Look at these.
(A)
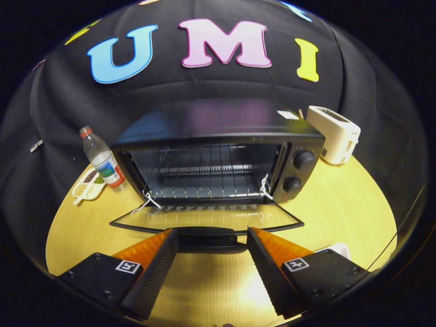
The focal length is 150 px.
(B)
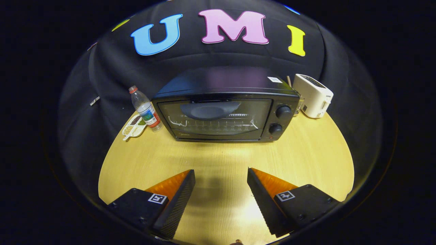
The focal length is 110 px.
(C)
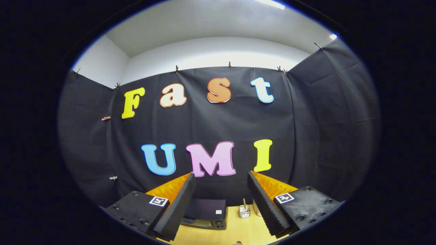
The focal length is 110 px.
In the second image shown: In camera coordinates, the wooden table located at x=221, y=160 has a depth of 277 millimeters.
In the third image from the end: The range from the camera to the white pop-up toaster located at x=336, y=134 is 351 millimeters.
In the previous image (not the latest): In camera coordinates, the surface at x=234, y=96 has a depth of 182 millimeters.
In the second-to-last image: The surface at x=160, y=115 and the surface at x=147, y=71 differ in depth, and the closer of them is the surface at x=160, y=115.
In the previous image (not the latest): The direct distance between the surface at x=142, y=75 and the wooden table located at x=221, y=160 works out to 805 millimeters.
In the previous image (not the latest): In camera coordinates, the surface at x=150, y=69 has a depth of 533 millimeters.
